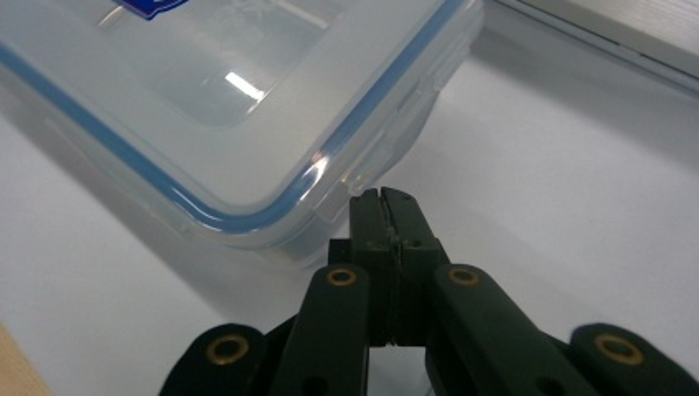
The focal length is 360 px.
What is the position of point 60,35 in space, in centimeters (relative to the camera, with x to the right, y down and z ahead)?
(-9.1, -5.1, 11.2)

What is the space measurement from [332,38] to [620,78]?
0.487 feet

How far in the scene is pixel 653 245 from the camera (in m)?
0.141

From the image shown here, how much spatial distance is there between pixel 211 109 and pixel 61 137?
3.04 inches

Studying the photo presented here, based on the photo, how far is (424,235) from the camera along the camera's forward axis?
0.084m

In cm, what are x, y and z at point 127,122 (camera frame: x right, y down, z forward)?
(-6.3, -2.1, 10.1)

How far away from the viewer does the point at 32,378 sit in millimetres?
139

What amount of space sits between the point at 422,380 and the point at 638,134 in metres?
0.142

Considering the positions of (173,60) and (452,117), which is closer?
(452,117)

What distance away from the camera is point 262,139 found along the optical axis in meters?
0.097

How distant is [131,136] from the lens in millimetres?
99

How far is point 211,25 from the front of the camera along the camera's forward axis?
0.198 metres

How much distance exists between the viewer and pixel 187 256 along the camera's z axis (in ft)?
0.500

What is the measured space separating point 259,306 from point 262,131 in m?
0.078

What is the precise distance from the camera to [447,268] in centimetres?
7.4

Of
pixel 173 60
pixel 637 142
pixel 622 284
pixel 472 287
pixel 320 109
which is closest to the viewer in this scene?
pixel 472 287
